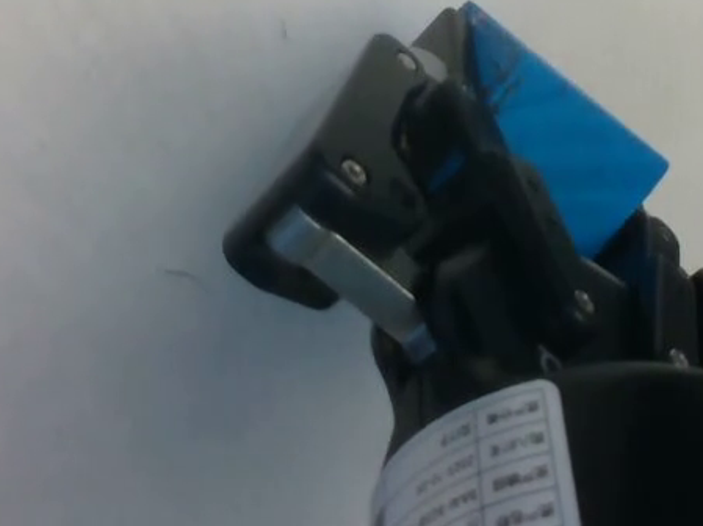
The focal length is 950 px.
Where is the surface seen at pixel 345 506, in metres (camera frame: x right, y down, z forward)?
(-0.002, 0.100, 0.394)

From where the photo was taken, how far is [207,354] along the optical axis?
1.121ft

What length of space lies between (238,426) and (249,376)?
0.02 m

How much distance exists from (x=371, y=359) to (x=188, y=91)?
0.13 metres

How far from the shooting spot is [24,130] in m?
0.29

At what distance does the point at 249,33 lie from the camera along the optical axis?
29.1 centimetres

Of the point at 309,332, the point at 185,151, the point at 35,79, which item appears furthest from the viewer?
the point at 309,332

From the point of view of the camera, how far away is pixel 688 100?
0.34 m

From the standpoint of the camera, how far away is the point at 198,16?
28.5 cm

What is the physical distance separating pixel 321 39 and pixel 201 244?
0.260ft

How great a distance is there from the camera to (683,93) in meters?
0.34

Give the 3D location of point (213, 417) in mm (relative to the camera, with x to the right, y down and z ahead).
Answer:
(-51, 57, 355)

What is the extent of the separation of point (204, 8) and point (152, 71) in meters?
0.02

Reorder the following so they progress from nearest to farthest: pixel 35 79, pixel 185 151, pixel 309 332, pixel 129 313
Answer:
pixel 35 79 < pixel 185 151 < pixel 129 313 < pixel 309 332

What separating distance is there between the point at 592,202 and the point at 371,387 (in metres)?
0.17

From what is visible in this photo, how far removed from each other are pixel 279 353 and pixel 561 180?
0.535 ft

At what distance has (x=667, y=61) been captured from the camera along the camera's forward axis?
0.33 meters

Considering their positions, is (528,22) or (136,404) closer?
(528,22)

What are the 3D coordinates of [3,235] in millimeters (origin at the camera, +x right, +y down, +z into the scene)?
(-107, -9, 302)

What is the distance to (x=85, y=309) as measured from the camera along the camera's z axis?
1.053 ft

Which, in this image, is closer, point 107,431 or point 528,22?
point 528,22

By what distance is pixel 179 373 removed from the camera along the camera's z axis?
0.34 metres

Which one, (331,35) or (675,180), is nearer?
(331,35)
